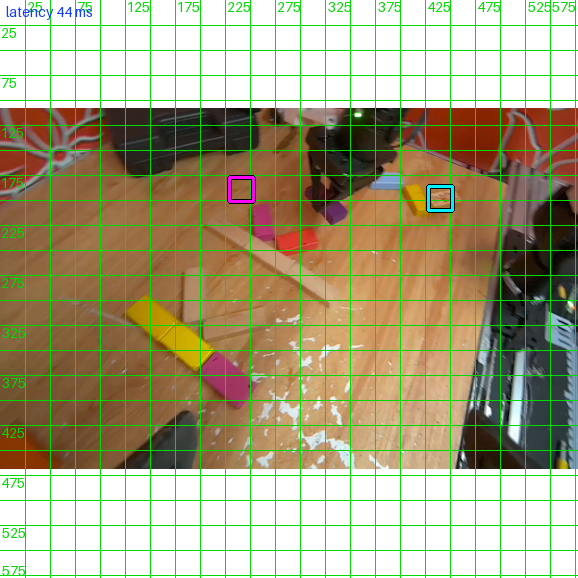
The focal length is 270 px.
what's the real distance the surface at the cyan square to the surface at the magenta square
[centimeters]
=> 35.9 centimeters
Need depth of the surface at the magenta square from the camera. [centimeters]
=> 48.3 centimeters
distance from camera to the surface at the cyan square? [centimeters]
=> 44.5 centimeters
